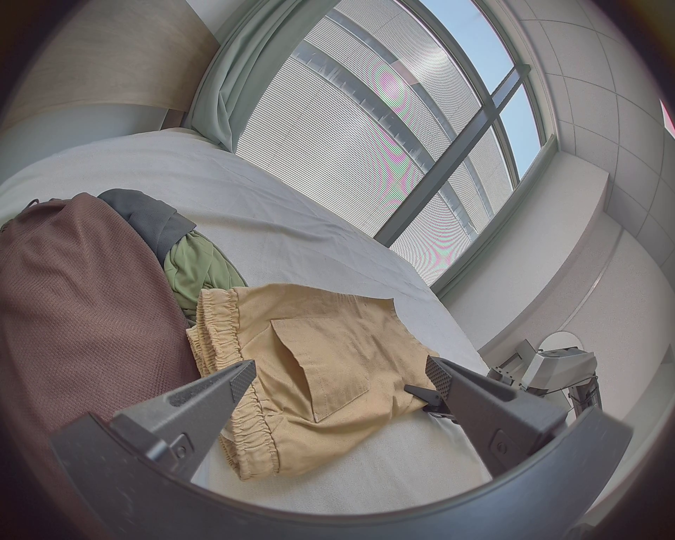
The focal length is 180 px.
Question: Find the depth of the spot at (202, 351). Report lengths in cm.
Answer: 12.2 centimeters

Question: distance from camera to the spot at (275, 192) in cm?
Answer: 68.9 centimeters

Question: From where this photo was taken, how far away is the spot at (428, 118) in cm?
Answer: 100.0 centimeters

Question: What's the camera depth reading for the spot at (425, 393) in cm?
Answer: 25.4 centimeters

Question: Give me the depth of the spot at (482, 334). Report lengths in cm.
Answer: 152.1 centimeters

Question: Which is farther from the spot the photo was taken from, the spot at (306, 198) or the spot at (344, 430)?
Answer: the spot at (306, 198)

